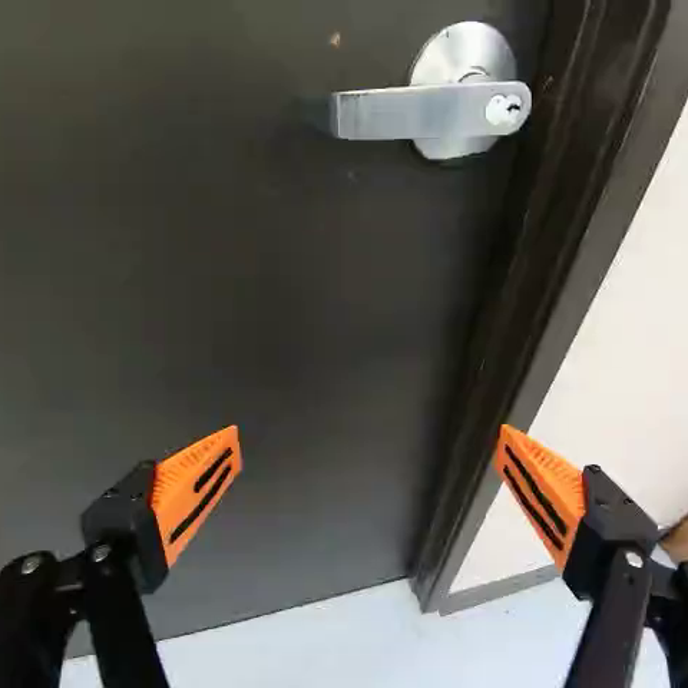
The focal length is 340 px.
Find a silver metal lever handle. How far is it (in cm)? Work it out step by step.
Position in the image: (467, 108)
Endpoints: (328, 112), (529, 108)
Size in pixels = sqrt((529 - 328)^2 + (112 - 108)^2) = 201 px
True size: about 12.3 cm
Depth = focal length * true size / size in pixels = 340 * 12.3 / 201 = 20.8 cm
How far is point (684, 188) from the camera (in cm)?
27.9
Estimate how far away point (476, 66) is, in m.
0.235
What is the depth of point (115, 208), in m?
0.251
